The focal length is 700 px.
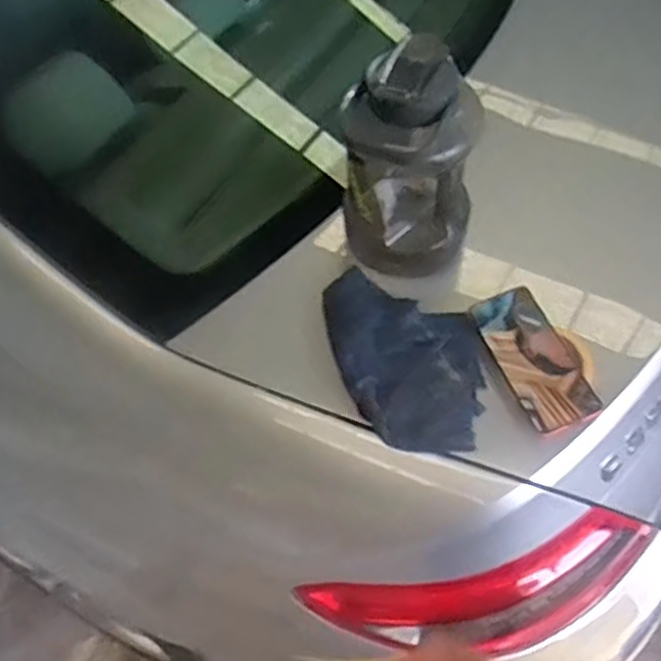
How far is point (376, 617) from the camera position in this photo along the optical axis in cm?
80.6

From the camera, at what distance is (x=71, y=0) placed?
1978 mm

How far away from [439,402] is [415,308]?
4.23 inches

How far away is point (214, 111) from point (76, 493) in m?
1.162

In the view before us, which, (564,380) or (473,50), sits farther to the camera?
(473,50)

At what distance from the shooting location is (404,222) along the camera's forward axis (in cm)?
77.2

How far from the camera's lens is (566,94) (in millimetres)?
1669

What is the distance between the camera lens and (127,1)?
1944 millimetres

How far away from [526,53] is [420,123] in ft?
3.932

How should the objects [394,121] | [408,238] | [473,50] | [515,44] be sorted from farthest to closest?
[515,44]
[473,50]
[408,238]
[394,121]

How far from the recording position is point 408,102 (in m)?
0.613

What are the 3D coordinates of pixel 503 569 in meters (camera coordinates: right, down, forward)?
(0.202, 0.279, 0.814)

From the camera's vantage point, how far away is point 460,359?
72.4cm

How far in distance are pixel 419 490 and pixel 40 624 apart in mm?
1232

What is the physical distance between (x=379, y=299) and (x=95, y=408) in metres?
0.428

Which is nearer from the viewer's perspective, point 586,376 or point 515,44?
point 586,376

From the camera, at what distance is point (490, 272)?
2.108 metres

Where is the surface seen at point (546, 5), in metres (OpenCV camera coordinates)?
(0.455, -0.684, 1.468)

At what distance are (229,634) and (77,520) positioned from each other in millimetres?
277

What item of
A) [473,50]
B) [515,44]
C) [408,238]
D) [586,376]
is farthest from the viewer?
[515,44]

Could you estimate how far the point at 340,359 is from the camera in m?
0.738

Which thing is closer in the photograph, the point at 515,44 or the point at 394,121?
the point at 394,121

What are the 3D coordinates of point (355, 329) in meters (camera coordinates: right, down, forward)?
(0.027, -0.001, 0.739)
